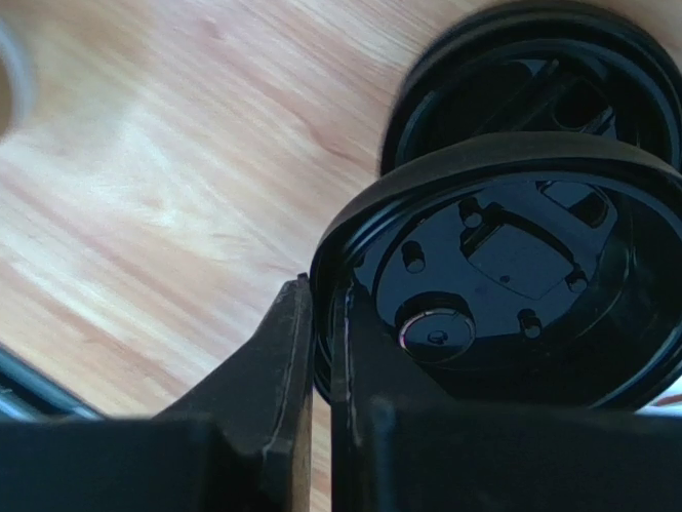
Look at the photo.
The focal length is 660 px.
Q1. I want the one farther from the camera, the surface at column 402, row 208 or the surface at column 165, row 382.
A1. The surface at column 165, row 382

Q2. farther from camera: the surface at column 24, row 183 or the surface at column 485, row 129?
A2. The surface at column 24, row 183

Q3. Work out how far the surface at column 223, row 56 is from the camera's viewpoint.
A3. Roughly 24.5 centimetres

